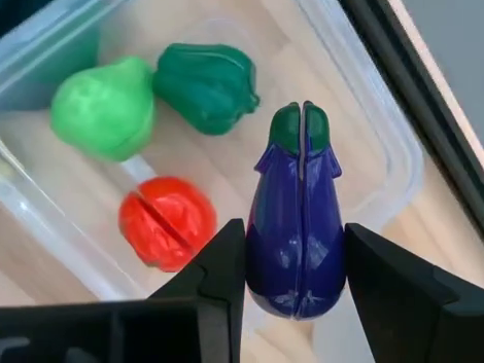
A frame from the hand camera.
Question: Is the x-value of the purple toy eggplant at (297, 271) larger than that of the dark green pepper at (205, 75) in the image?
(A) no (B) yes
Answer: B

Question: Taking image rows numbered from the top, is the row of the red tomato at (168, 220) minus the row of the dark green pepper at (205, 75) negative or positive?
(A) positive (B) negative
Answer: A

Question: Tap the tupperware at (61, 188) on its side nearest the red tomato at (168, 220). Does it scoot left or right as the camera sees it?
(A) left (B) right
Answer: A

Question: From which side of the photo should a sideways-moving cover start so that the purple toy eggplant at (297, 271) stays visible longer than the dark green pepper at (205, 75), right or left?
(A) left (B) right
Answer: A

Question: Seen from the camera, does reaching the red tomato at (168, 220) from its left put the hand between the tupperware at (61, 188) and the red tomato at (168, 220)?
(A) no (B) yes
Answer: B

